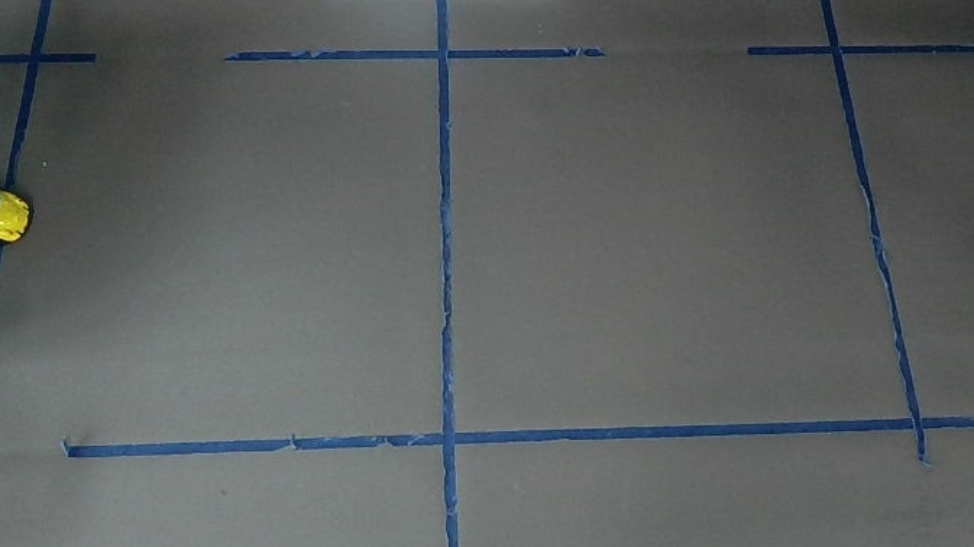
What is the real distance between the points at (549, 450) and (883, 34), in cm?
56.7
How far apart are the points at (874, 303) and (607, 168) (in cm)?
27.5
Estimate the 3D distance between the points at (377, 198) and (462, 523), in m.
0.312
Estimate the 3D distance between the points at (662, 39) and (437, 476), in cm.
50.5
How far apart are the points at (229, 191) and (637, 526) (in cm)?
47.5
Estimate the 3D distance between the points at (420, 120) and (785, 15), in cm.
39.7
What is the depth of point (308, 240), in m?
0.907
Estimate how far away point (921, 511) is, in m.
0.824
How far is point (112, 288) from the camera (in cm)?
87.7
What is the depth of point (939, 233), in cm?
93.6
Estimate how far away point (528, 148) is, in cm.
95.8
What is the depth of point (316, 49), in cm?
99.5
